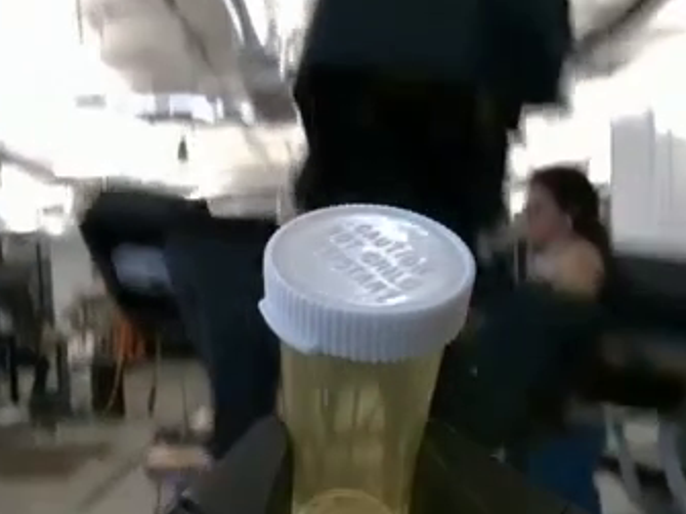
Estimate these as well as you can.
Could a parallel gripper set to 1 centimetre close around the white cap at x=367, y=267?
No
